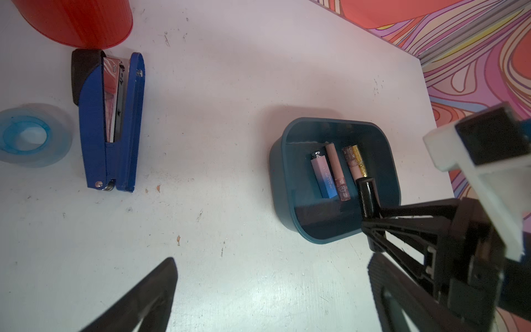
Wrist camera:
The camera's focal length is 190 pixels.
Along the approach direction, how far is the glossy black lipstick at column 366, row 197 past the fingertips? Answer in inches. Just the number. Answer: 4.4
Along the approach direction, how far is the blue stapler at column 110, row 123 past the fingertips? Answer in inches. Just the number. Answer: 5.1
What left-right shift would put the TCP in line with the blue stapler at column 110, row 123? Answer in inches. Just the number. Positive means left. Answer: +6.5
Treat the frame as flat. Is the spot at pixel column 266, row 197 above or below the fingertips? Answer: above
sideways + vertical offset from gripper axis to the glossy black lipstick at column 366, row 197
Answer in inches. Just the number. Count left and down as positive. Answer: -4.6, +1.7
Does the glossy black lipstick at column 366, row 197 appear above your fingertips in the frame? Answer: yes
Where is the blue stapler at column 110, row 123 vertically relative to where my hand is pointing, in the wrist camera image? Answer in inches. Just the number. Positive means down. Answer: -1.4
